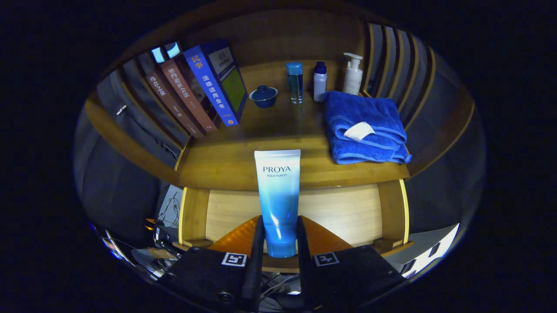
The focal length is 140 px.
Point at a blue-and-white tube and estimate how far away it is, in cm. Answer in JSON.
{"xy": [278, 195], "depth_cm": 11.4}
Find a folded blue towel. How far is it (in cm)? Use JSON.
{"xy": [365, 126], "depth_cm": 20.7}
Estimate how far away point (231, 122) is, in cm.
34.2
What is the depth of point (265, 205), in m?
0.12
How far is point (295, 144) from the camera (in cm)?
29.5
